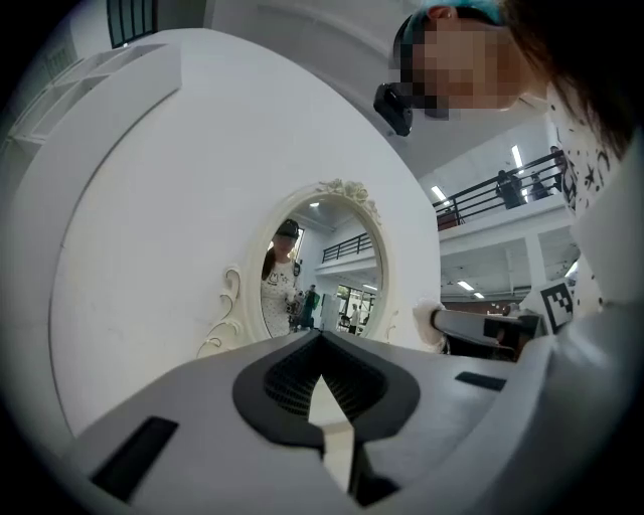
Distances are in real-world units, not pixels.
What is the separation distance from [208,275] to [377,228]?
59.6cm

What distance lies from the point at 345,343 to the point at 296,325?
370 millimetres

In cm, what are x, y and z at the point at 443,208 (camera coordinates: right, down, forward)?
(279.7, -112.6, 285.2)

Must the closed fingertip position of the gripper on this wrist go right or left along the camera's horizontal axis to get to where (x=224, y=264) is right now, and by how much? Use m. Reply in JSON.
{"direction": "left", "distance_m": 0.246}

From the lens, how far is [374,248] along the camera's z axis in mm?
610

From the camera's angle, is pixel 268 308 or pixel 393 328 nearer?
pixel 268 308

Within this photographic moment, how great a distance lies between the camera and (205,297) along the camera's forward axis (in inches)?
12.23

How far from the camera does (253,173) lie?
408 mm

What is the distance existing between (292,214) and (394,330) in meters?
0.58

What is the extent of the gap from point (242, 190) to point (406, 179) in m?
1.03

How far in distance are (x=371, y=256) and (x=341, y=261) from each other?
0.15 m

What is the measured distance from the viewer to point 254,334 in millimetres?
328

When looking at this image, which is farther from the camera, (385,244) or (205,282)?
(385,244)

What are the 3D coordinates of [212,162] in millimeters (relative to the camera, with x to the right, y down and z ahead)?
(-335, -295, 366)

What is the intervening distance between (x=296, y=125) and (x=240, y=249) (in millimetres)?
579

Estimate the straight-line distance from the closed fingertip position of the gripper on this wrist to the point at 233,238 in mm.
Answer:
355

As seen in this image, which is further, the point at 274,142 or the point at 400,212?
the point at 400,212

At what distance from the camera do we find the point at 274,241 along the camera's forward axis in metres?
0.41

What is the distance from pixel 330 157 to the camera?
22.22 inches

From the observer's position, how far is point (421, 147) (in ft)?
10.96

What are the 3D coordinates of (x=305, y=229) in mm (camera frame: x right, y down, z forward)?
(-50, -89, 479)

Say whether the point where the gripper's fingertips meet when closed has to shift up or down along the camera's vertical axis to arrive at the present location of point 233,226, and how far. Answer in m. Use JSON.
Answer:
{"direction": "up", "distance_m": 0.134}

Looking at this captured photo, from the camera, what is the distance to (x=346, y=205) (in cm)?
55.9

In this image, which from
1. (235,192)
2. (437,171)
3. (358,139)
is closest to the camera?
(235,192)

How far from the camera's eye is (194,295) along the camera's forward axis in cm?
30.2

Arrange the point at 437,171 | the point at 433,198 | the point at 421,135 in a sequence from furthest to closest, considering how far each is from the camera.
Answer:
1. the point at 433,198
2. the point at 437,171
3. the point at 421,135

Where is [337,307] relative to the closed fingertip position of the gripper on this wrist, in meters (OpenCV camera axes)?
(0.047, 0.114, 0.386)
